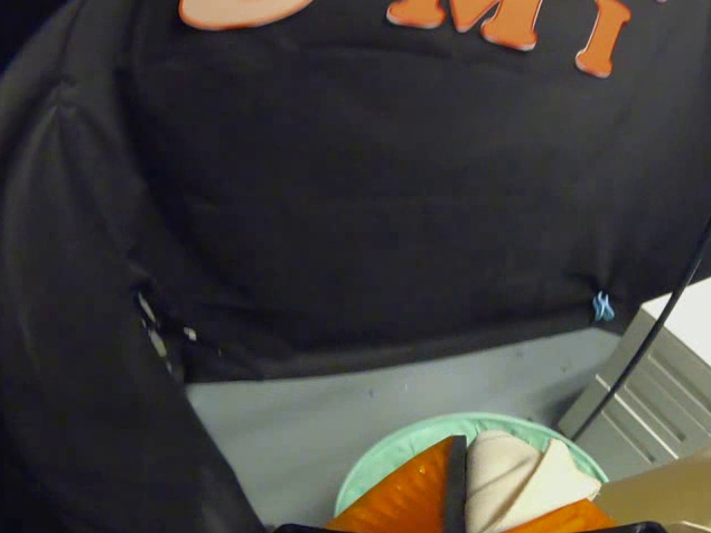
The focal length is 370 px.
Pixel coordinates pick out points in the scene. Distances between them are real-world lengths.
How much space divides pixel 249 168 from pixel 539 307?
0.979m

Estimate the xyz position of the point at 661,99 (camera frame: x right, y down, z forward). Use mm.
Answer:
(749, -542, 588)

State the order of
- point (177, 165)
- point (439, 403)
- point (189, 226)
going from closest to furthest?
1. point (177, 165)
2. point (189, 226)
3. point (439, 403)

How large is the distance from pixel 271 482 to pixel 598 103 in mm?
1403

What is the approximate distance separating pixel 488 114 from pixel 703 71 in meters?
0.748

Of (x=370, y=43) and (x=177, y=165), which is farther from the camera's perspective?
(x=177, y=165)

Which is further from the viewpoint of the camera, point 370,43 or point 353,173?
point 353,173

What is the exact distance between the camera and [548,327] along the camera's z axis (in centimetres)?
115.4

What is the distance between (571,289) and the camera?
1.023m

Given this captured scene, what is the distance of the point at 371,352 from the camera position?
1111 millimetres

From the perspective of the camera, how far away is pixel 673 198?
0.772 m

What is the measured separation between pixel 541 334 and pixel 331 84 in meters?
1.149

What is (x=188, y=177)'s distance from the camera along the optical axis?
675mm

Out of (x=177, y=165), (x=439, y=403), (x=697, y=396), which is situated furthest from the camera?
(x=439, y=403)

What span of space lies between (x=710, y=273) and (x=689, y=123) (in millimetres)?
538

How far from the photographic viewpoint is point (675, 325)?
1.563 feet

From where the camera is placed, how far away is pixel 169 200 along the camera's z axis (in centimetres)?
70.6

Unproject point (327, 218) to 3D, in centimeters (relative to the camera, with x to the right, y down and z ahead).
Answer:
(-6.5, -11.8, 78.8)

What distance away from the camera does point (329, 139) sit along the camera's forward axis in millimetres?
663

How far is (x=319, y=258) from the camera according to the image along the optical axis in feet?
2.804

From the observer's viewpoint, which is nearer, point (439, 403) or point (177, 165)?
point (177, 165)

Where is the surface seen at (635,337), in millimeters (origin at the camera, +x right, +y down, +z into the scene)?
(567, 170, 558)

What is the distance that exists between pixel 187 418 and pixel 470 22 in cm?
108.9
